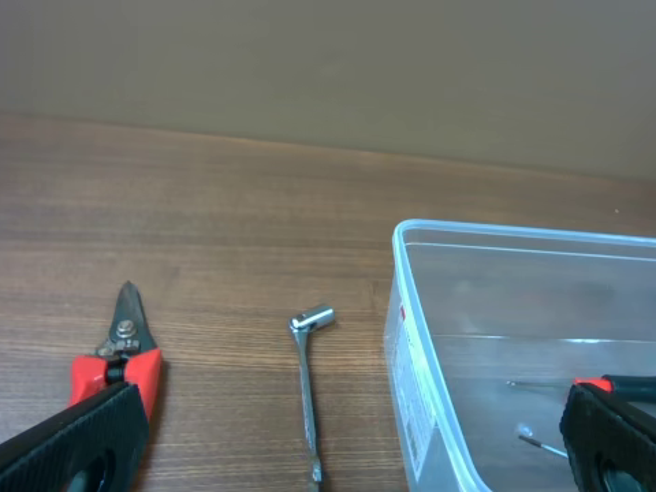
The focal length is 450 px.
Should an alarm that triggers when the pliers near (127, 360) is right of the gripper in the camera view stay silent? Yes
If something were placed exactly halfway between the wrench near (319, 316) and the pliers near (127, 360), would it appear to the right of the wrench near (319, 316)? No
